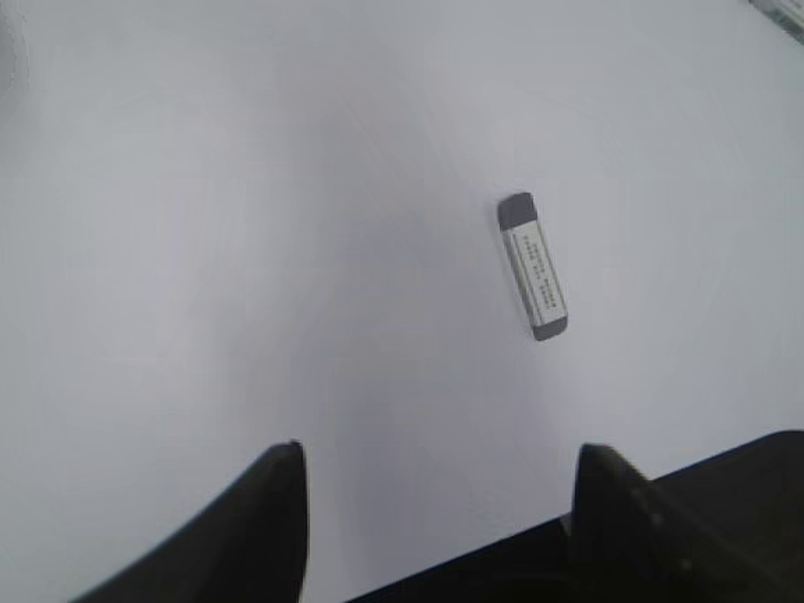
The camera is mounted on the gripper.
what length is the eraser near (x=518, y=219)
A rough figure will do.
Answer: around 6 cm
